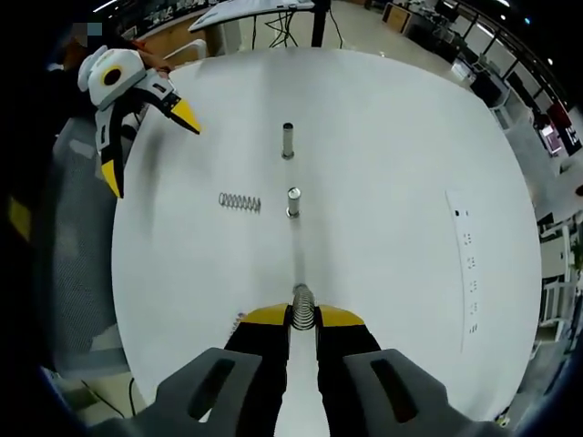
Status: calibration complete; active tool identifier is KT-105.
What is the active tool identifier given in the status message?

KT-105

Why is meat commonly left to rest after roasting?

Resting allows the juices to redistribute so that the meat remains moist when it is carved.

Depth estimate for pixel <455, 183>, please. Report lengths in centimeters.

26.2 centimetres

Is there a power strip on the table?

Yes, there is a power strip on the table.

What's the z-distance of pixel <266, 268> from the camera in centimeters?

21.1 centimetres

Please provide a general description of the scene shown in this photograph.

A gripper with two jaws reaches over a white tabletop on which small metal parts, including coiled and cylindrical pieces, are placed. A second gripper is visible at the upper left, and a white strip with outlets lies towards the right. The surroundings appear to be an indoor workspace with furniture and equipment.

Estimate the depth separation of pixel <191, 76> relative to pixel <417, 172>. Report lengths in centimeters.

4.4 centimetres

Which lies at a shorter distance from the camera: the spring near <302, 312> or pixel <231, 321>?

the spring near <302, 312>

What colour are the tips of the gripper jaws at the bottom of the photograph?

The tips of the gripper jaws are yellow.

